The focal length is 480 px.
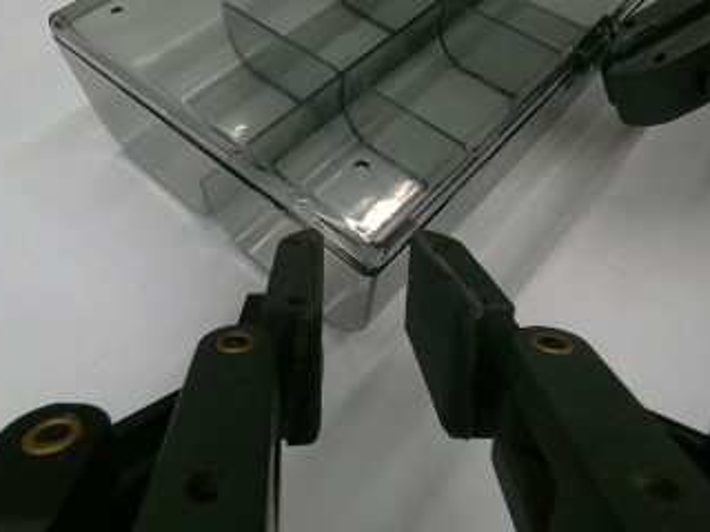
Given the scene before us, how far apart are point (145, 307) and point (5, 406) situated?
0.148ft

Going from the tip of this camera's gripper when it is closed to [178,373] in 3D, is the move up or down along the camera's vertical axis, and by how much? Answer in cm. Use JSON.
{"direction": "down", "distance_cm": 2.3}

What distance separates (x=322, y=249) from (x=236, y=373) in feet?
0.13

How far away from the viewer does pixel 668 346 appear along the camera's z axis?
146 mm

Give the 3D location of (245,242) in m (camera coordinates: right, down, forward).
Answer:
(-0.034, -0.007, 0.145)

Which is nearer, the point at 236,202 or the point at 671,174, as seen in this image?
the point at 236,202

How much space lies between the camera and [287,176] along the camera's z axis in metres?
0.17

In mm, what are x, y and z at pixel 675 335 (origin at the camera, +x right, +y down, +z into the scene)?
(96, 21, 148)

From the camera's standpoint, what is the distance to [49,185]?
6.50 inches

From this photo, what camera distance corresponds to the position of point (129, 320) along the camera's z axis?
14.2cm

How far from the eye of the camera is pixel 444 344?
8.2cm

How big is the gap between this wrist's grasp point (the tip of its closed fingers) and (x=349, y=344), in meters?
0.03

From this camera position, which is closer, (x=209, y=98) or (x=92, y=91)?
(x=92, y=91)

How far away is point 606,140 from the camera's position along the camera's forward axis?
0.19 meters

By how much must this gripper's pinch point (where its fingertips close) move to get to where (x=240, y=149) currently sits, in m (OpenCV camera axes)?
(-0.032, -0.036, 0.002)

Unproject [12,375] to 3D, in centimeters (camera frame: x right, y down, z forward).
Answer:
(-9.8, 3.1, 13.2)

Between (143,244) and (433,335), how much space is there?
109 millimetres

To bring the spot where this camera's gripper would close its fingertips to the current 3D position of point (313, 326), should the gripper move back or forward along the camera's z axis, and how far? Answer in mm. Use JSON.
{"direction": "back", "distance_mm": 40}

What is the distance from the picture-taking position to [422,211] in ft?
0.32

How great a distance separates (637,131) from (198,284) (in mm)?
173

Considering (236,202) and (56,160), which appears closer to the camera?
(236,202)

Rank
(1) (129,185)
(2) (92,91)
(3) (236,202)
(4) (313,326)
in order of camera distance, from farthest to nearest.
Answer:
(1) (129,185) > (2) (92,91) > (3) (236,202) > (4) (313,326)

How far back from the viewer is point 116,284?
0.484ft

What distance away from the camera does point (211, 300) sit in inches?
5.77

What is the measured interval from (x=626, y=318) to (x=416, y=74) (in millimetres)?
120

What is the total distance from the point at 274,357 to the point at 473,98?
159mm

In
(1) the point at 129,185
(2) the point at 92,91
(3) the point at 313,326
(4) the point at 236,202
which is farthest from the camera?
(1) the point at 129,185
